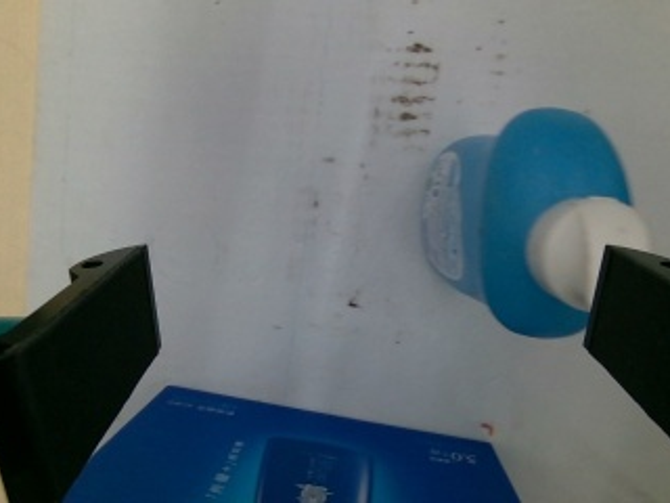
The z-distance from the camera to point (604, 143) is 6.1in.
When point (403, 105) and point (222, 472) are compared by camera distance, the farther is point (403, 105).
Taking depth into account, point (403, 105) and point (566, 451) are 10.8in apart.
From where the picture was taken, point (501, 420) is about 13.0in away.
